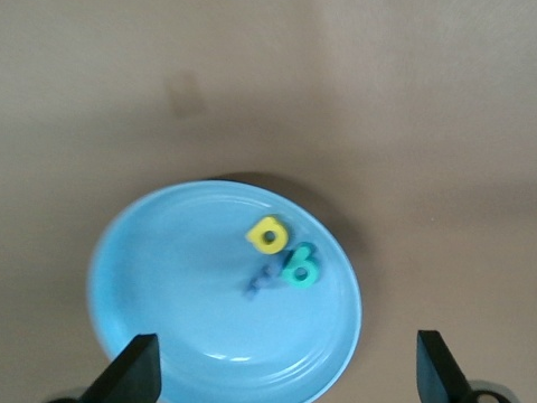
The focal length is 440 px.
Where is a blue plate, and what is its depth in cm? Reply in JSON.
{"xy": [245, 358], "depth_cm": 34.3}
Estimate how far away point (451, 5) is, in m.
0.27
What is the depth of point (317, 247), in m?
0.31
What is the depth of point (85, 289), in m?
0.34
